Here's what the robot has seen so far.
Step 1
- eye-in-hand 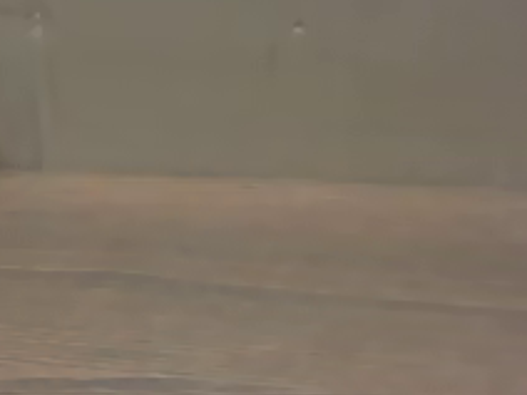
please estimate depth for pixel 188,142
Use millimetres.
~635 mm.

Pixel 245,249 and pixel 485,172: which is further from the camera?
Pixel 485,172.

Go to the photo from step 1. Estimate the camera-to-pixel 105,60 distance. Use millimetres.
~607 mm.

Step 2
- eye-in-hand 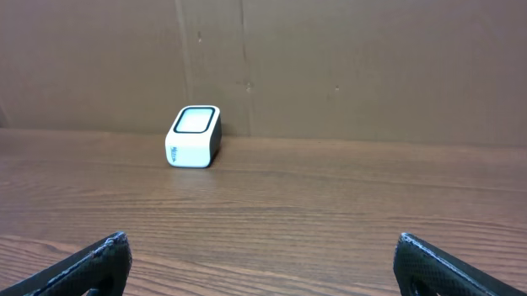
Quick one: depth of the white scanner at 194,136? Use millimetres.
~515 mm.

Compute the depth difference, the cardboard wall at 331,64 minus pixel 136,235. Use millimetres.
~196 mm.

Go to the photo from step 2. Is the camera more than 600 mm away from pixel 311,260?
No.

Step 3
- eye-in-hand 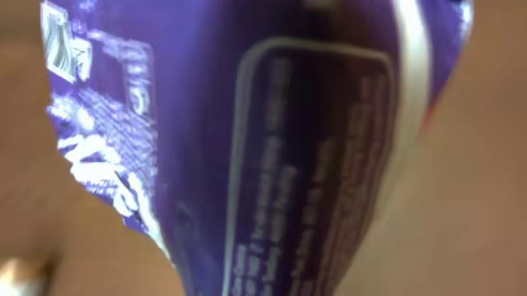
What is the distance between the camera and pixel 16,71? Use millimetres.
~431 mm.

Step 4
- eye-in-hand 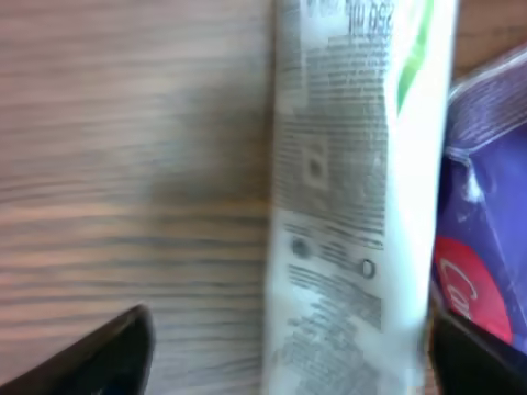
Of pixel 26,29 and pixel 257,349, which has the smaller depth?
Pixel 26,29.

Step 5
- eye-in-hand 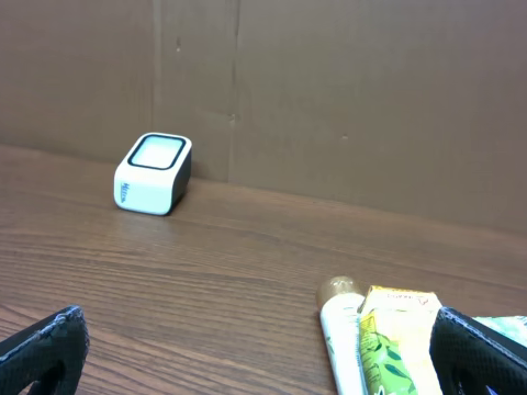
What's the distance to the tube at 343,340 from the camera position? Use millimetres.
~292 mm.

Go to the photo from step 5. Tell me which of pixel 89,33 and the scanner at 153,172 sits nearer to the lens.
The scanner at 153,172.

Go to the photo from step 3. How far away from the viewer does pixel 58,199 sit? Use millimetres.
~361 mm.

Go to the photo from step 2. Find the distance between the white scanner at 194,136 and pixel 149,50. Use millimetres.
~270 mm.

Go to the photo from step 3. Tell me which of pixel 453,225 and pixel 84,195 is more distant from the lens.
Pixel 84,195.

